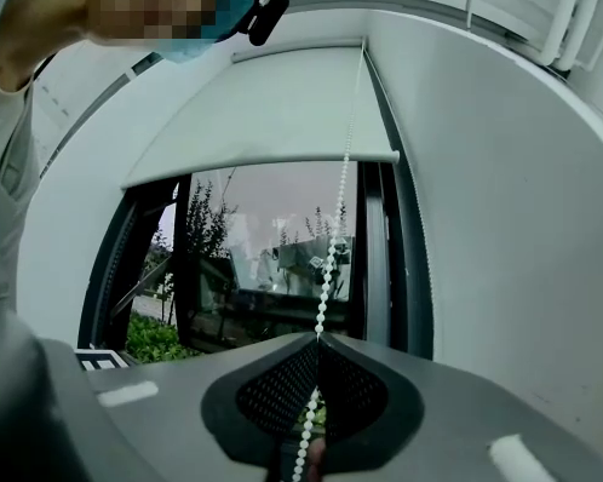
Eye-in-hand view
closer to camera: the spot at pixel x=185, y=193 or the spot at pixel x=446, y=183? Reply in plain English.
Should be the spot at pixel x=446, y=183.

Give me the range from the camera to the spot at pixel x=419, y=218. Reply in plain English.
Its depth is about 243 millimetres.

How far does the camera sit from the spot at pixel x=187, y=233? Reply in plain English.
Looks like 618 millimetres.

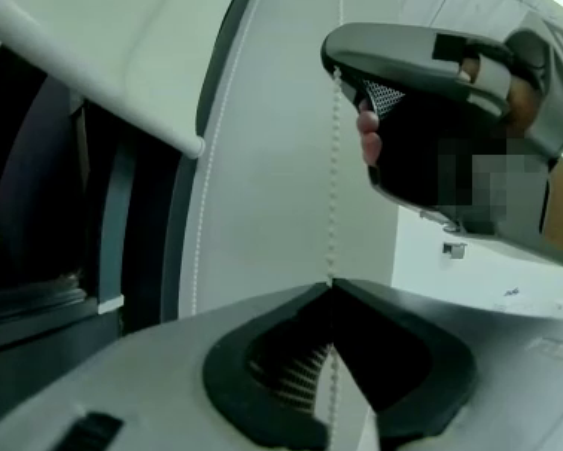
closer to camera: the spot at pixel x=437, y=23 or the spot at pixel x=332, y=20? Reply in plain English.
Should be the spot at pixel x=332, y=20.

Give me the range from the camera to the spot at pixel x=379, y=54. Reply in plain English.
Its depth is about 83 millimetres.

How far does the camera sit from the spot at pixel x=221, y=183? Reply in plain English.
Looks like 246 millimetres.

